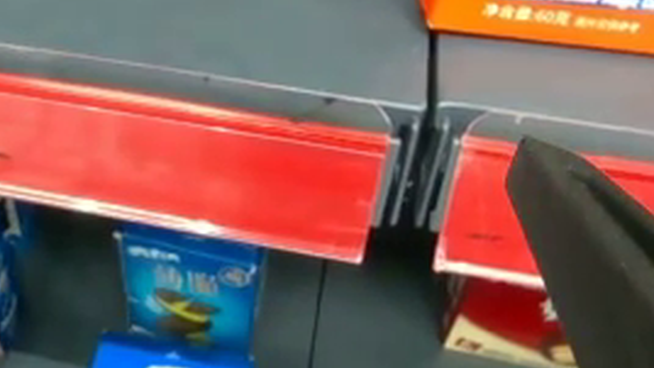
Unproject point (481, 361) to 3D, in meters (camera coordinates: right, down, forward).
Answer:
(0.112, 0.135, 0.644)

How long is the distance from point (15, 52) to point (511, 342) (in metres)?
0.493

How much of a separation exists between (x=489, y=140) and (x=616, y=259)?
0.455ft

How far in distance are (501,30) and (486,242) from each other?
2.53 inches

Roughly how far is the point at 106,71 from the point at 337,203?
8.0 cm

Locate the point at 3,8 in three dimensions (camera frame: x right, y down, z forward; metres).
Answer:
(-0.104, -0.057, 0.244)

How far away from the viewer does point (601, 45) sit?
26.1 centimetres

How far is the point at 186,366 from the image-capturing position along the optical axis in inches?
18.65

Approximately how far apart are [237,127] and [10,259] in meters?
0.392

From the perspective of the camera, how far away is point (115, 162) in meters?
0.239

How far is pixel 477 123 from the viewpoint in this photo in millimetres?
242

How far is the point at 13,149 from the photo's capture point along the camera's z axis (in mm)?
238

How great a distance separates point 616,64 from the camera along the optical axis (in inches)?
10.25

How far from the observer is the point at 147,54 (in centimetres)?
23.8

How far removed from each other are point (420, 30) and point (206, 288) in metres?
0.326

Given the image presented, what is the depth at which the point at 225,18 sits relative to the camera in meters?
0.254

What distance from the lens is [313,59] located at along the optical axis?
9.72 inches

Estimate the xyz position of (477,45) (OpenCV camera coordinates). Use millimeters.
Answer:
(44, -43, 260)
